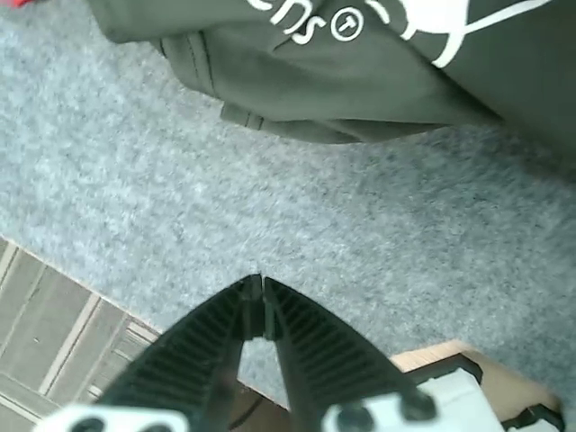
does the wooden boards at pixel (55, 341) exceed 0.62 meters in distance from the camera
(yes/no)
Yes.

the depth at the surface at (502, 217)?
The depth is 19.1 centimeters.

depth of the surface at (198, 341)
I'd estimate 10.0 centimeters.

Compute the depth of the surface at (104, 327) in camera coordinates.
Roughly 94.8 centimeters.

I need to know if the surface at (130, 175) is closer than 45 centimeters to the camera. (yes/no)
Yes.

